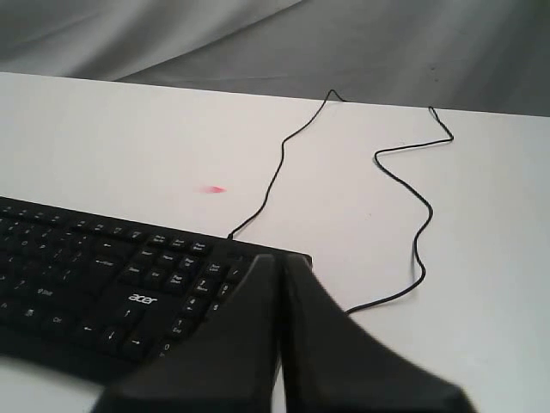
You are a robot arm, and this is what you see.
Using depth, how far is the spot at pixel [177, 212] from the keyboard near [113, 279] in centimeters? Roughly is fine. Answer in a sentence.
My estimate is 13 cm.

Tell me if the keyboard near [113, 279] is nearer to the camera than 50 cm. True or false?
true

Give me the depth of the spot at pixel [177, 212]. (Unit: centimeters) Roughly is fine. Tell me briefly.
About 45 cm.

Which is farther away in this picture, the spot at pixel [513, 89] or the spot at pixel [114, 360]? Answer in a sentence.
The spot at pixel [513, 89] sits farther back.

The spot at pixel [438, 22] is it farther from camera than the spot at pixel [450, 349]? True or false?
true

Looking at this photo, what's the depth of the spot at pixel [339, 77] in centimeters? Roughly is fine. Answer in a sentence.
Its depth is about 123 cm.

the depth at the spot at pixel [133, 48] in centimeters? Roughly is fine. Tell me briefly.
Looks like 131 cm.

